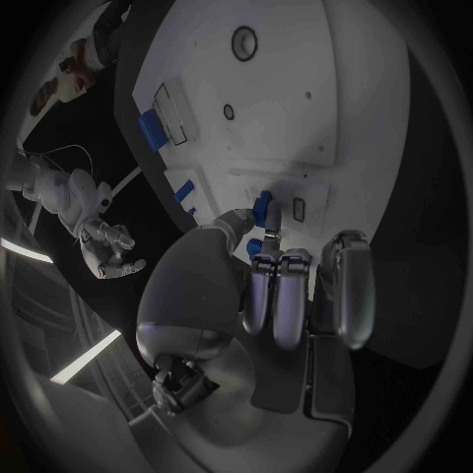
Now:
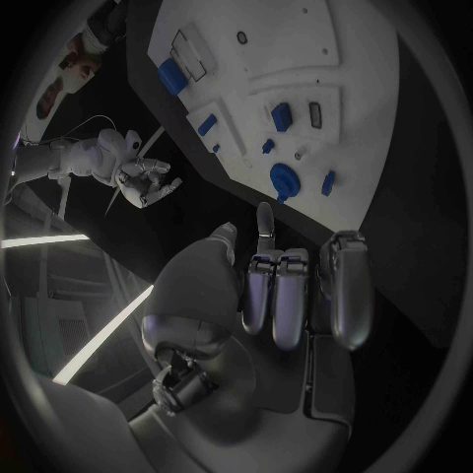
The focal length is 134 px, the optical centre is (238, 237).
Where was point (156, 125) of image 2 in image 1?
[134, 164]
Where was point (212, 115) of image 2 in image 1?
[190, 182]
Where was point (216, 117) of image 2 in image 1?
[194, 185]
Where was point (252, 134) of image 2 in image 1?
[230, 209]
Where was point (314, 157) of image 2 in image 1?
[293, 241]
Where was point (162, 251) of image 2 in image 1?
[130, 297]
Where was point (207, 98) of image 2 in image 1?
[187, 162]
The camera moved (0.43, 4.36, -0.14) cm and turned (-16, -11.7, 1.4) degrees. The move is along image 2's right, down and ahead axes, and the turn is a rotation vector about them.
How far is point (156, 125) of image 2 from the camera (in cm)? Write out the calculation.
In image 1: (134, 164)
Lens distortion: too large to triangulate
Depth by eye ≈ 102.4 cm
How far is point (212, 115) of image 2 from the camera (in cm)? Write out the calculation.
In image 1: (190, 182)
Lens distortion: too large to triangulate
Depth by eye ≈ 20.7 cm
